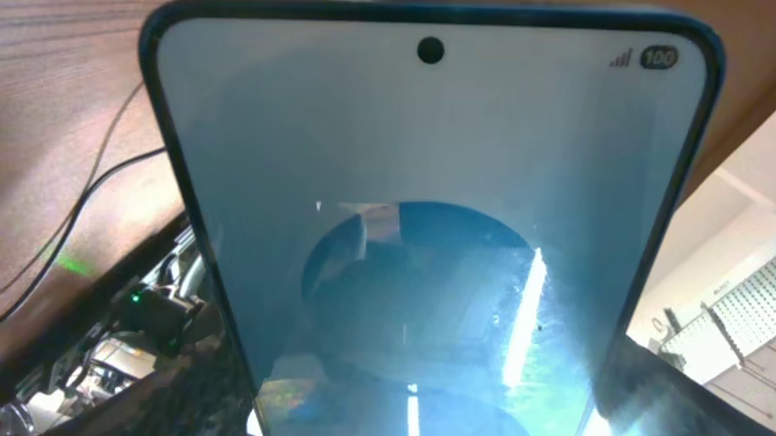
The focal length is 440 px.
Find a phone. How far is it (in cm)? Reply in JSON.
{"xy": [431, 149], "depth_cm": 6.6}
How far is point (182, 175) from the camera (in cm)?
6.8
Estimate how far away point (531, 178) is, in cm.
6.8
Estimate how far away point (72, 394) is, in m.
0.461
